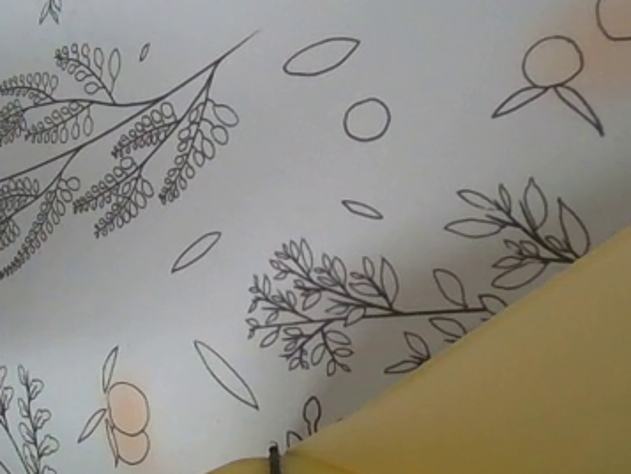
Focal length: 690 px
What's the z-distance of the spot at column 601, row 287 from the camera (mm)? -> roughly 73 mm
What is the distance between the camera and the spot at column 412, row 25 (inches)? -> roughly 3.4 in
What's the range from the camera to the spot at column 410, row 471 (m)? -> roughly 0.083 m
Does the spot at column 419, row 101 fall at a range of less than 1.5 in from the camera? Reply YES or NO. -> NO
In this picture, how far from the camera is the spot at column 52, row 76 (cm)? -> roughly 11.9 cm
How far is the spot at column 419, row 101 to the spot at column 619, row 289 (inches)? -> roughly 1.2 in
